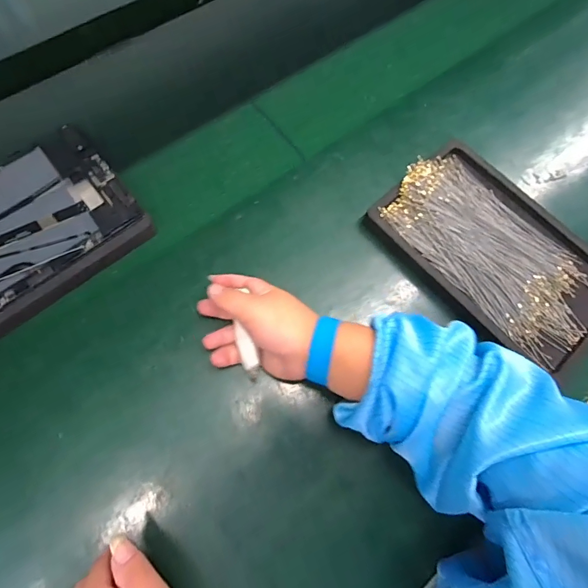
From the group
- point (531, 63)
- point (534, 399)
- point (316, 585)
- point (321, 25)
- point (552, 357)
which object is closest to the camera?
point (534, 399)

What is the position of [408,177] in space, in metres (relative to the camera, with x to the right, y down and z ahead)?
(0.124, -0.127, 0.414)

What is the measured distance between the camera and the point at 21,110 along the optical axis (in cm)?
63.3

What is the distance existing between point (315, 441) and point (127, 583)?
17.3 centimetres

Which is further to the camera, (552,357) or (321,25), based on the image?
(321,25)

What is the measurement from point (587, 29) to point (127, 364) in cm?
76.5

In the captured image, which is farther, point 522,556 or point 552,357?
point 552,357

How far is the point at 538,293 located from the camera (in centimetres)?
39.1

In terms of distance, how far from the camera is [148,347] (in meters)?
0.37

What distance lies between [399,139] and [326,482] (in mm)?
384

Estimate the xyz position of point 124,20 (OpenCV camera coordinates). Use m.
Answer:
(-0.239, -0.385, 0.516)

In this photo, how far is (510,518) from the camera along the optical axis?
9.04 inches

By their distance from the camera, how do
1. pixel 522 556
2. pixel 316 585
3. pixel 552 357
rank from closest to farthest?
1. pixel 522 556
2. pixel 316 585
3. pixel 552 357

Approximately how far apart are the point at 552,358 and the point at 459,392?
163 mm

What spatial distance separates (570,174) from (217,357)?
1.510 feet

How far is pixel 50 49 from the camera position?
473 millimetres

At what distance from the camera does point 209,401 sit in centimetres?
36.4

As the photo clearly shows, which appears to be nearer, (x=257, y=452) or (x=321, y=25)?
(x=257, y=452)

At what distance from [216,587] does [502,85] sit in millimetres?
661

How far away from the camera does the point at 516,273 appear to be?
0.39 meters

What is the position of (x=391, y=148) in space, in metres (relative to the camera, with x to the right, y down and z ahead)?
(0.117, -0.176, 0.458)

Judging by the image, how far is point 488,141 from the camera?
1.509 feet

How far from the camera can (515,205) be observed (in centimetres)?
42.6
